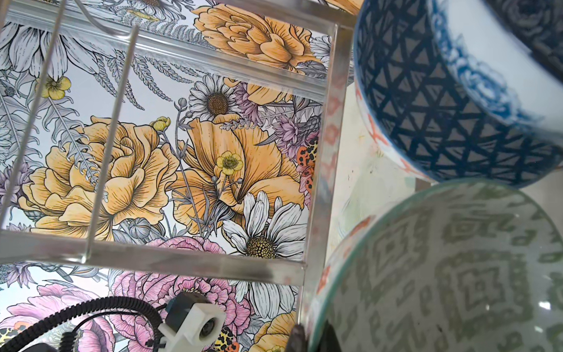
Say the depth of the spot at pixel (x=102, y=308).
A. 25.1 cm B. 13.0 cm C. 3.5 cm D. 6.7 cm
A.
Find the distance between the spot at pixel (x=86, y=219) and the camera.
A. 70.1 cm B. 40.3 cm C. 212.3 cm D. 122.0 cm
A.
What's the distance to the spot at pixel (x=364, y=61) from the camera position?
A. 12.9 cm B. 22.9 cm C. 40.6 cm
A.
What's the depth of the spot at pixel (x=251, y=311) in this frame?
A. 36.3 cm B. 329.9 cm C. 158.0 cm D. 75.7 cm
D.
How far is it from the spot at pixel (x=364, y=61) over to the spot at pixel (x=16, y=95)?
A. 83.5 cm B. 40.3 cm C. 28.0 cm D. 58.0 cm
A.
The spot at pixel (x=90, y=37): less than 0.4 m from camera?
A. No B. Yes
A.
